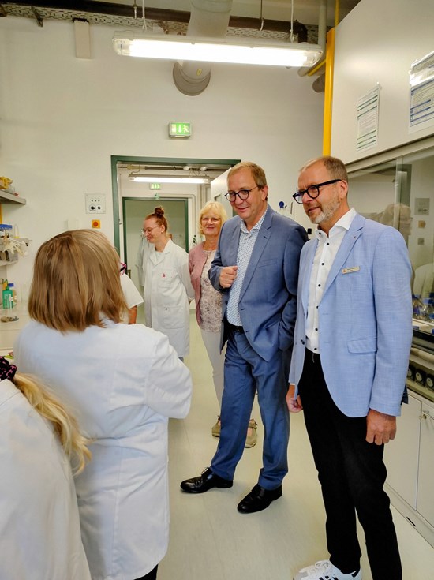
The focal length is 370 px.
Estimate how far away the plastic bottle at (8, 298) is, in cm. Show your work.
Edges: (7, 285), (7, 309)
Real size ≈ 21.6 cm
Size in the image = 309 − 285 = 24 px
Depth = focal length × real size ÷ size in the image = 370 × 21.6 ÷ 24 = 333.0 cm
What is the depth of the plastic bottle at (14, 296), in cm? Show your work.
Edges: (11, 282), (14, 306)
Real size ≈ 23.6 cm
Size in the image = √((14 − 11)² + (306 − 282)²) = 24 px
Depth = focal length × real size ÷ size in the image = 370 × 23.6 ÷ 24 = 363.8 cm
